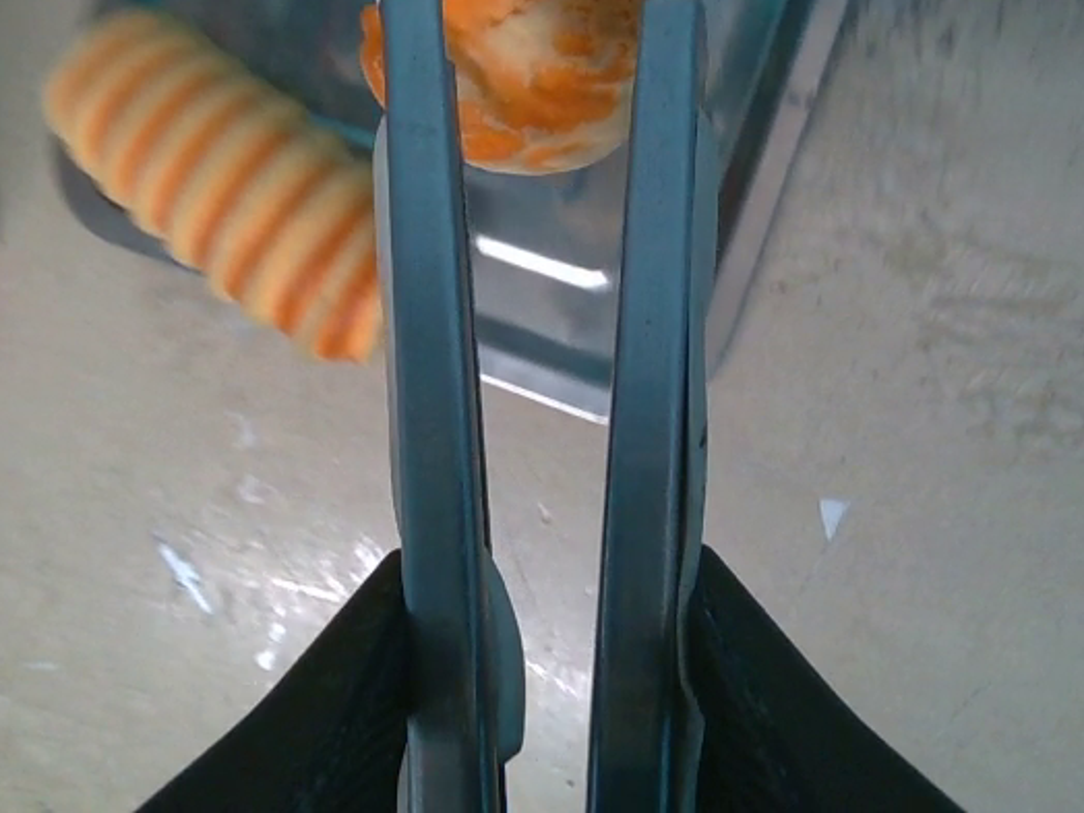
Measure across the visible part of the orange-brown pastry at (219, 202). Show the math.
Physical span ~ 6.6 cm
Edge pixels: (174, 255), (303, 107)
Apparent span = sqrt((303 - 174)**2 + (255 - 107)**2) = 196 px
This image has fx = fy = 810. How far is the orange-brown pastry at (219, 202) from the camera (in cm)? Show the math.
Depth = focal length * physical span / apparent span = 810 * 6.6 / 196 = 27.3 cm
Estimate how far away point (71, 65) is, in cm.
27.2
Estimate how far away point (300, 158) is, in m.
0.260
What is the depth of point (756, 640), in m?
0.069
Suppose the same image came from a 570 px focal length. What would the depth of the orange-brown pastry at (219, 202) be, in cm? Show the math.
Depth = focal length * physical span / apparent span = 570 * 6.6 / 196 = 19.2 cm
